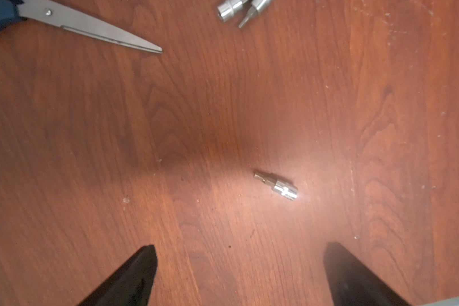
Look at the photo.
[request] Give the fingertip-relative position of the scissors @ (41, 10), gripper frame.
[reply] Left 144 mm, up 105 mm and forward 100 mm.
